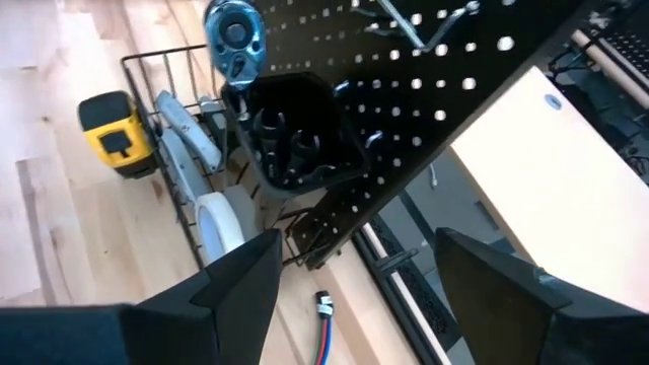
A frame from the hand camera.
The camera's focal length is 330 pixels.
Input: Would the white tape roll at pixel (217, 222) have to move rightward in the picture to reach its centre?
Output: yes
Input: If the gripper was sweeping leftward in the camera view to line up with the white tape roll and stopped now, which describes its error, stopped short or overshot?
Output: stopped short
